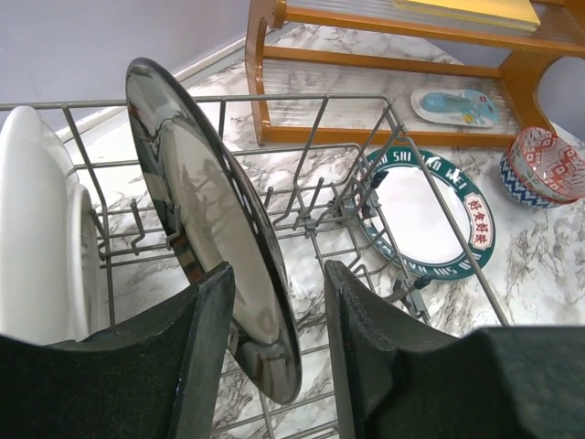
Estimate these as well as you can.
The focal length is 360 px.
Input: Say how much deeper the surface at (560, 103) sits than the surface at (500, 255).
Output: 188 millimetres
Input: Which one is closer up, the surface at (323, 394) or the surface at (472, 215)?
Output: The surface at (323, 394)
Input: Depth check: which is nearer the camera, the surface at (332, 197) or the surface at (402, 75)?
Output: The surface at (332, 197)
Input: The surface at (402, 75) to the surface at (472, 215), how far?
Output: 288 millimetres
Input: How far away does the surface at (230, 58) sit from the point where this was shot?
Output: 553 millimetres
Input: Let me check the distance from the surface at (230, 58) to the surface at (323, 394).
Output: 486 millimetres
